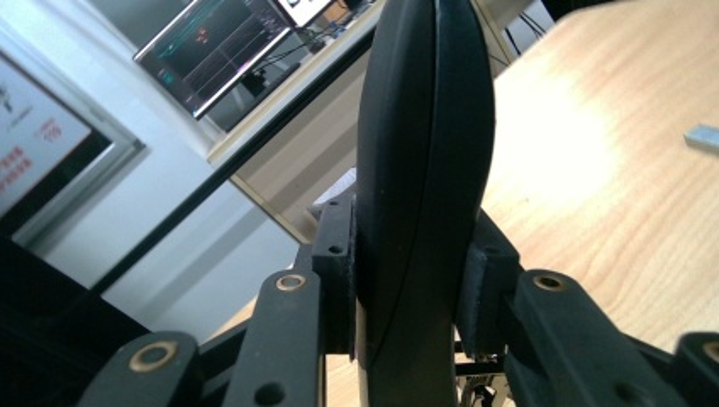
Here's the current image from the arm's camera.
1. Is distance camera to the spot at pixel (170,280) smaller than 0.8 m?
nope
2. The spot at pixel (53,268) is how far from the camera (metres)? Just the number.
1.12
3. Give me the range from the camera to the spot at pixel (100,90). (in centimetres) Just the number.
120
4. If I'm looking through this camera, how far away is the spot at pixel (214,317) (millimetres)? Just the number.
1559
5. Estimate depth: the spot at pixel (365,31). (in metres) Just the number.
1.14
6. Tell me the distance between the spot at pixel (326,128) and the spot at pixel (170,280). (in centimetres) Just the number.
87
